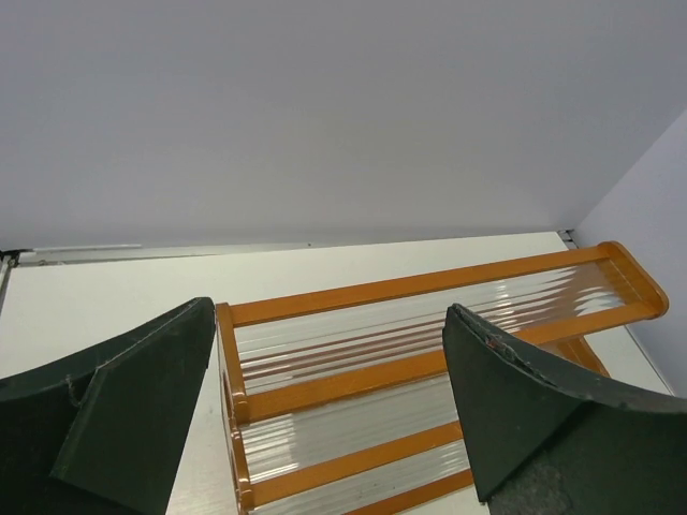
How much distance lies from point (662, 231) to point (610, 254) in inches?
17.38

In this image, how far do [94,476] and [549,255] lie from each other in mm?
513

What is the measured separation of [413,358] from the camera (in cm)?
38.2

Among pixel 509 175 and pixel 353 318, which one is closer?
pixel 353 318

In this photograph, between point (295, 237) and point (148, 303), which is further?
point (295, 237)

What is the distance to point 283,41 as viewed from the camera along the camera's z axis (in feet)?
1.662

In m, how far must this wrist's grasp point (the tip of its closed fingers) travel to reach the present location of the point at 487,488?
0.073

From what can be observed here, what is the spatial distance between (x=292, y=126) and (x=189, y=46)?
0.560 ft

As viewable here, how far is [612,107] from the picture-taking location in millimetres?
724

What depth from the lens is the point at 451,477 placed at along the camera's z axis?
0.585 m

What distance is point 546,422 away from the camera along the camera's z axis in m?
0.074

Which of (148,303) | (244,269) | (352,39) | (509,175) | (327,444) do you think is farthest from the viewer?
(509,175)

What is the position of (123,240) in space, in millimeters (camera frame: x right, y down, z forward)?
(-374, -37, 723)

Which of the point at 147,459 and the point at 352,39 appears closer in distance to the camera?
the point at 147,459

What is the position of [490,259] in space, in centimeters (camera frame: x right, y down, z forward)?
(31.8, -0.7, 90.0)

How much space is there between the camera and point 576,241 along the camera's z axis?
1.031 meters

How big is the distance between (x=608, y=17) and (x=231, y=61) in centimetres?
51.9

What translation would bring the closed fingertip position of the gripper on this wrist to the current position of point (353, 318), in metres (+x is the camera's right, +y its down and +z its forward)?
(0.017, 0.036, 0.256)

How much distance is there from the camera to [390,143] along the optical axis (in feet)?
2.225

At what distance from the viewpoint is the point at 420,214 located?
849 millimetres

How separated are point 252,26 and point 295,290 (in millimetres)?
419

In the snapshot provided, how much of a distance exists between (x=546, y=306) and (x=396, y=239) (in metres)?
0.466

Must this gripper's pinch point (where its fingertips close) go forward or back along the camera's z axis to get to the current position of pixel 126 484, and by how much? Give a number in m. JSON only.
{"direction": "back", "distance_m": 0.059}

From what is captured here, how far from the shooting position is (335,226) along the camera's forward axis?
82.1 centimetres

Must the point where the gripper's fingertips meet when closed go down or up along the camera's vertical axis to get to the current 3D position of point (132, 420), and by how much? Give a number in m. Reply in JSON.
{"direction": "down", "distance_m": 0.018}

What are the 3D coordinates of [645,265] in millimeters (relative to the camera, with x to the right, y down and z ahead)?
(633, 7, 867)

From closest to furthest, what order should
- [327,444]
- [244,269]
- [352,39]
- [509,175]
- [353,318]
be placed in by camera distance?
[353,318], [352,39], [327,444], [244,269], [509,175]
